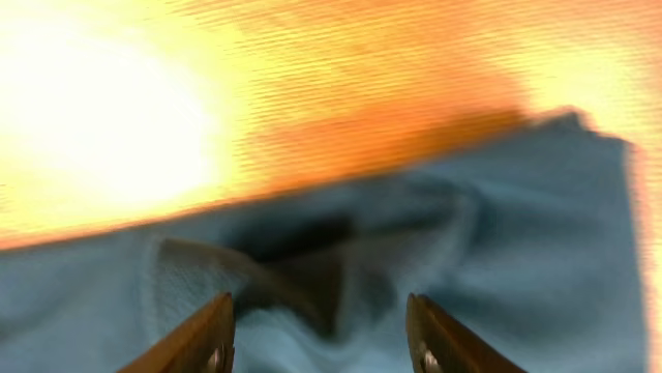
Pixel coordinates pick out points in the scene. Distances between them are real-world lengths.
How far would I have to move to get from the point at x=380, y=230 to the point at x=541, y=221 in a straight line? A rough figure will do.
approx. 7cm
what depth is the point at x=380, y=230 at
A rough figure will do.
approx. 16cm
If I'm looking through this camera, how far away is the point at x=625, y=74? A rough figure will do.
approx. 14cm
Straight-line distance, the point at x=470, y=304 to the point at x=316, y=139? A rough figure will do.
approx. 11cm
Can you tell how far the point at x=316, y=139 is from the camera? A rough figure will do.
approx. 16cm
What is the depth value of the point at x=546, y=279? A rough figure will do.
approx. 16cm
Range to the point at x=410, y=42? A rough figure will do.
approx. 15cm
